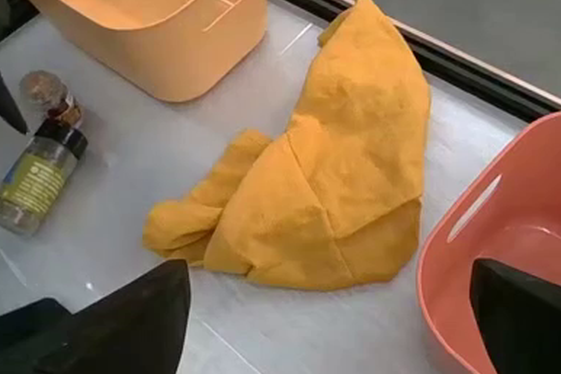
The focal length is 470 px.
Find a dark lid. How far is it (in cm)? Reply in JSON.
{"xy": [54, 130], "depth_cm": 43.9}
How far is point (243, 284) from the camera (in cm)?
38.9
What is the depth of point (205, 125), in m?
0.472
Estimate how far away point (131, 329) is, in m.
0.076
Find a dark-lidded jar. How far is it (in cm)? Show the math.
Position in the image: (18, 205)
Opposite edges: (4, 228), (71, 127)
Size in the image = sqrt((71 - 4)^2 + (228 - 127)^2) = 121 px
True size ≈ 10.7 cm
Distance = focal length * true size / size in the image = 470 * 10.7 / 121 = 41.6 cm
